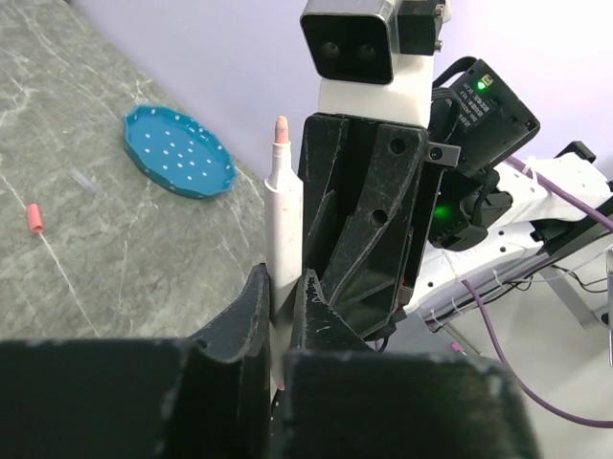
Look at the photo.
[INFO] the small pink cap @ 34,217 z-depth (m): 0.397
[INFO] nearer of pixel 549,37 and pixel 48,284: pixel 48,284
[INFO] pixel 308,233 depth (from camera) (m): 0.172
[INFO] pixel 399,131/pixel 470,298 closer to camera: pixel 399,131
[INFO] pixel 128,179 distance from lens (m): 0.527
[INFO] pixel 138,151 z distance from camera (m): 0.560
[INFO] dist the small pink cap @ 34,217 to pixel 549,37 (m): 0.752
